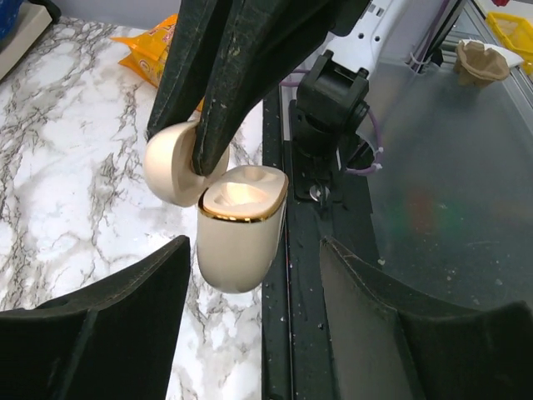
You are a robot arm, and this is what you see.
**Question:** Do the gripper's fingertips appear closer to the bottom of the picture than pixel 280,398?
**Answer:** no

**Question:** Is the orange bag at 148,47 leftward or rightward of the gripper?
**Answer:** left

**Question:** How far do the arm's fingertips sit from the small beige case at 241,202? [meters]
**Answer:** 0.058 m

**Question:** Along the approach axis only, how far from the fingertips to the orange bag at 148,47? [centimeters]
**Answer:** 39.7 cm

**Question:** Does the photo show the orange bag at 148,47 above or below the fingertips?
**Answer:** above

